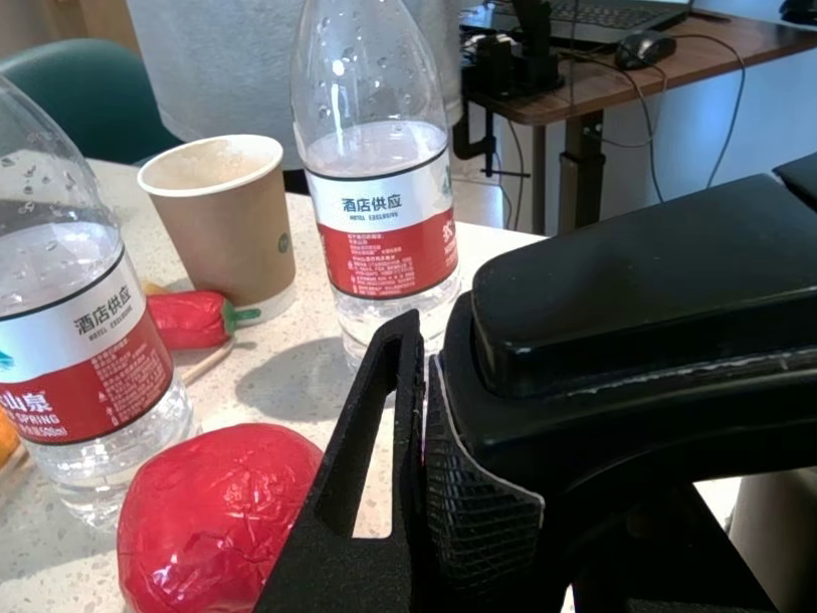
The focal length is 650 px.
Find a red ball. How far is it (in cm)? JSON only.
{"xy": [212, 533], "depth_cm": 19.9}
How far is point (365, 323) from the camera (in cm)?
30.9
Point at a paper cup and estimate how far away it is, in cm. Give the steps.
Location: (225, 217)
Endpoints: (170, 238), (289, 224)
Size in pixels = sqrt((289 - 170)**2 + (238 - 224)**2) = 120 px
Actual size ~ 6.6 cm
Depth = focal length * actual size / size in pixels = 650 * 6.6 / 120 = 35.8 cm
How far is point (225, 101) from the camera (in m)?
0.649
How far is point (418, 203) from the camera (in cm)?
27.2
